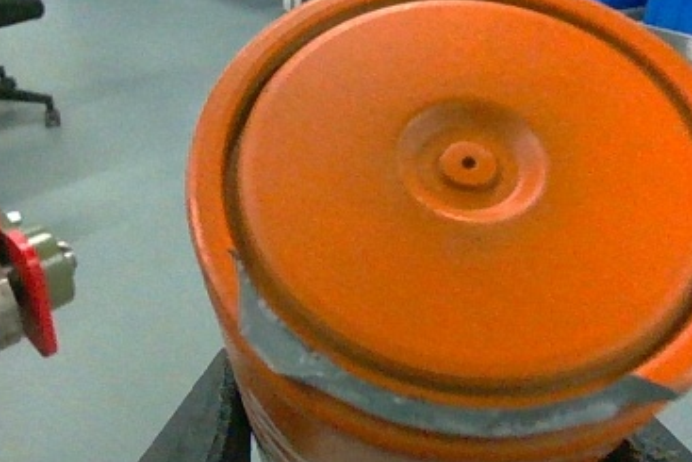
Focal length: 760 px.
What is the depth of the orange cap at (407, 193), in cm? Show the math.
Physical span: about 4.5 cm
Endpoints: (270, 25), (614, 447)
Span in the image = sqrt((614 - 270)^2 + (447 - 25)^2) = 544 px
Distance from the camera = focal length * physical span / span in the image = 760 * 4.5 / 544 = 6.3 cm
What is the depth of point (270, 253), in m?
0.062
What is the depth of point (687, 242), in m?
0.062
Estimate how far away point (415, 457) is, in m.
0.062
